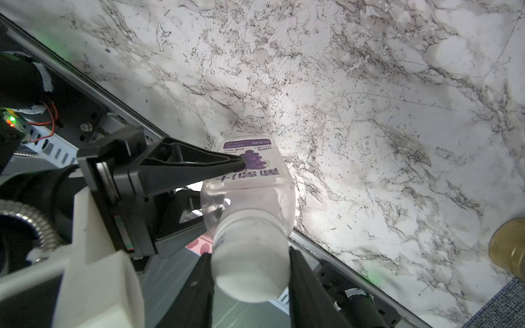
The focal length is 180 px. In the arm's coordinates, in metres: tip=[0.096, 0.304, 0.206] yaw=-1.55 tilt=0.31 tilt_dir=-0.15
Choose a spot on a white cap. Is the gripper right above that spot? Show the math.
White cap: pixel (250, 256)
Spot straight below the gripper: (256, 263)
Gap right in the image: about -0.004 m
Gap up in the image: about 0.013 m
Image right, in the arm's axes = (cos(yaw), sin(yaw)) = (cos(-1.55), sin(-1.55)) = (0.021, -1.000)
Image up, in the arm's axes = (-sin(yaw), cos(yaw)) = (1.000, 0.021)
Move = gap right * image right + gap up * image up = -0.004 * (0.021, -1.000) + 0.013 * (1.000, 0.021) = (0.013, 0.004) m
New position = tip + move = (0.096, 0.304) + (0.013, 0.004) = (0.109, 0.308) m
Length of the move = sqrt(0.013^2 + 0.004^2) = 0.014 m
Lined up (within 0.02 m)? 0.014 < 0.02, so yes
